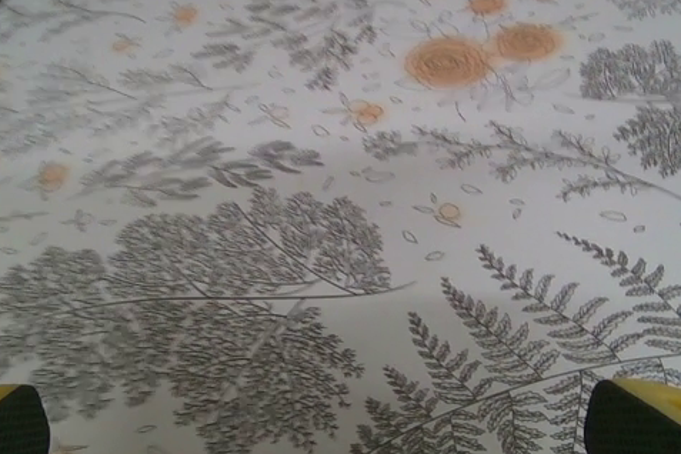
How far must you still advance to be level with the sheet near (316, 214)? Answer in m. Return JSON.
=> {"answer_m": 0.129}
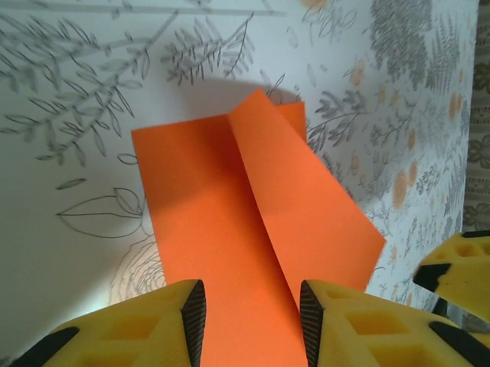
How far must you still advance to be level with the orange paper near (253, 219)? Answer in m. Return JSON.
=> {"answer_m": 0.053}
